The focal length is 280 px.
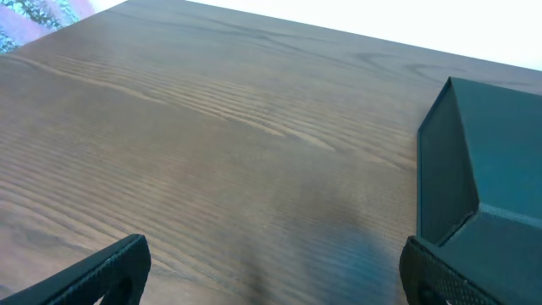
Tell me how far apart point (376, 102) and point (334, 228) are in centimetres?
22.0

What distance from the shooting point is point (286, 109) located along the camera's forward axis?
36.4 centimetres

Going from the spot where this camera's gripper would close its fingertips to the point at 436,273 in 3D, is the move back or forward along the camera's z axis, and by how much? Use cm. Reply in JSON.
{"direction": "back", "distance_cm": 2.0}

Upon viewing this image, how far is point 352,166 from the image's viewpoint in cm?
30.2

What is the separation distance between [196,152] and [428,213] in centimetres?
23.6

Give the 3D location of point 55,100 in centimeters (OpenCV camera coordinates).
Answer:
(-27.8, -6.7, 34.8)

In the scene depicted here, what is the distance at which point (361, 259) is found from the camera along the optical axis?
0.755ft

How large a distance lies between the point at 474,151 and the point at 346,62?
30.7 centimetres

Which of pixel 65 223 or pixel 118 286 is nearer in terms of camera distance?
pixel 118 286

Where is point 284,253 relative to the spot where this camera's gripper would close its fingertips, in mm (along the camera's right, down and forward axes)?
(10, 51, 134)

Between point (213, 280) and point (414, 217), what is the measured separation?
0.630ft

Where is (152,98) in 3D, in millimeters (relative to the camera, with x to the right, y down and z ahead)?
(-160, -71, 363)

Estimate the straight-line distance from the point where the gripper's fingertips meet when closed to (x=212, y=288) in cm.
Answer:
14.0

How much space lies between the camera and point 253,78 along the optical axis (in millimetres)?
412

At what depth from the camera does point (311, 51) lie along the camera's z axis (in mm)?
486

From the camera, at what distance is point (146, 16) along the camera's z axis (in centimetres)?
54.3

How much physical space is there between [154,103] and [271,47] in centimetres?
23.5

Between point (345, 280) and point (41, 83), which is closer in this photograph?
point (345, 280)

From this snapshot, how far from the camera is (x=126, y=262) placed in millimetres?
83

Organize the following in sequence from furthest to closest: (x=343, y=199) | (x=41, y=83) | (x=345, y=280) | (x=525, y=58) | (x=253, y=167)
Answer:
(x=525, y=58) > (x=41, y=83) > (x=253, y=167) > (x=343, y=199) > (x=345, y=280)

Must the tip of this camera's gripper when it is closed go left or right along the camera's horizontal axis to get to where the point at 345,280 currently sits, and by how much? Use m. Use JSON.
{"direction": "right", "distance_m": 0.058}

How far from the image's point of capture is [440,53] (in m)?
0.51

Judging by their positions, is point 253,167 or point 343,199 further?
point 253,167

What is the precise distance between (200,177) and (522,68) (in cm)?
59.5

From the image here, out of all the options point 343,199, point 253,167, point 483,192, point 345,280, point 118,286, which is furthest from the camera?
point 253,167

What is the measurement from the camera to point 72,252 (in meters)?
0.22

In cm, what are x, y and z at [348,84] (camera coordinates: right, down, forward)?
(11.4, -10.4, 41.8)
